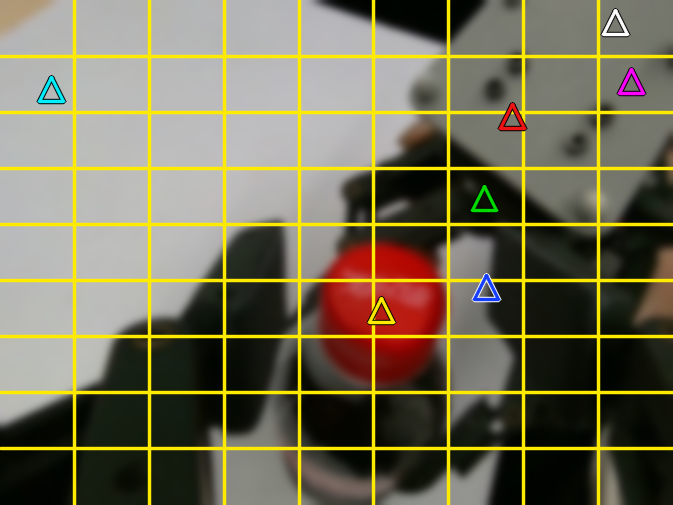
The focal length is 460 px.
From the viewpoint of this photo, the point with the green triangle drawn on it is 0.152 metres away.
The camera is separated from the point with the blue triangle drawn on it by 0.325 metres.
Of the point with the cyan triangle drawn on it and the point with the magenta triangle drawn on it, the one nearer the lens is the point with the magenta triangle drawn on it.
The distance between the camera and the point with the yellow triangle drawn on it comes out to 0.109 metres.
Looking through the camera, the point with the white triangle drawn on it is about 0.099 metres away.
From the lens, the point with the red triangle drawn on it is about 0.105 metres away.
